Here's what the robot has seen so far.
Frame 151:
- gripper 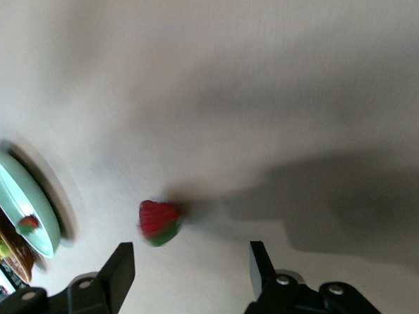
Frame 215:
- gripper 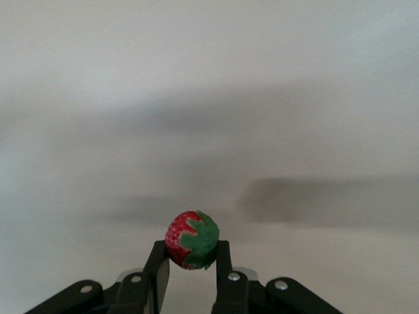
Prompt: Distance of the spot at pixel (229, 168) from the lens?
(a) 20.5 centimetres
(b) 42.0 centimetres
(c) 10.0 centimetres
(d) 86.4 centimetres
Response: a

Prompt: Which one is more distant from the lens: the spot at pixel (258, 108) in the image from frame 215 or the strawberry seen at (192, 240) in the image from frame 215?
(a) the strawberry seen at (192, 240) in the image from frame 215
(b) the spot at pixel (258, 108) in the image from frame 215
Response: b

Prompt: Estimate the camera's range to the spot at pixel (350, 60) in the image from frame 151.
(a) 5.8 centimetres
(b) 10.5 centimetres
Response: b

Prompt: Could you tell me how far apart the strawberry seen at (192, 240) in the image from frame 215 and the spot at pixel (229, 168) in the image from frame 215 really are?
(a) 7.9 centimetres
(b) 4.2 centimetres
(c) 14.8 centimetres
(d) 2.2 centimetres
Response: a

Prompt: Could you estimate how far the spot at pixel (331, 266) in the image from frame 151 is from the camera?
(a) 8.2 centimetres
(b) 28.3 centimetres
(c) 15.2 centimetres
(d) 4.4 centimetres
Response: c

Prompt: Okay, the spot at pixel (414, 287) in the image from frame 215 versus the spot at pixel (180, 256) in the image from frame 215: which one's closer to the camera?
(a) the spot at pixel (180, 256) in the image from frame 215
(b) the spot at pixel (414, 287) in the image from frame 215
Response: a

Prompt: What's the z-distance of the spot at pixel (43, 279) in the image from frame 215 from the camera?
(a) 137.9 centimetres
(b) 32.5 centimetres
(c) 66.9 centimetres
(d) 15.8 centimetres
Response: b

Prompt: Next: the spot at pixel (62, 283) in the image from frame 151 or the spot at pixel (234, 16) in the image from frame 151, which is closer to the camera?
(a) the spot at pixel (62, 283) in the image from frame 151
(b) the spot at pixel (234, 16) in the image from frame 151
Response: b

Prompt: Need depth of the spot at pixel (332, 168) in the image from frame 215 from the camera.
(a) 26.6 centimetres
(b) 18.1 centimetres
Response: b

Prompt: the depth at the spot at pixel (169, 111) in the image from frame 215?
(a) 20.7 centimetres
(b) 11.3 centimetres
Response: a

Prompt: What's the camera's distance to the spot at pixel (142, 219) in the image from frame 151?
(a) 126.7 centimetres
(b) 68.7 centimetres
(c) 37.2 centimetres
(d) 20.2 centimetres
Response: d

